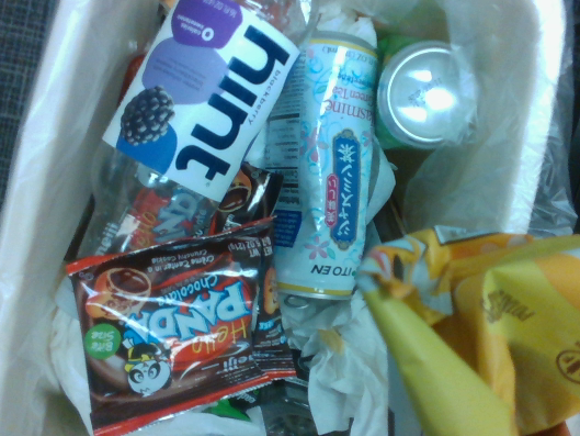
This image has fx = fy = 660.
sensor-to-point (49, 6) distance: 0.665 m
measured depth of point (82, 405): 0.378 m
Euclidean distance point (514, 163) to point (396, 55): 0.096 m
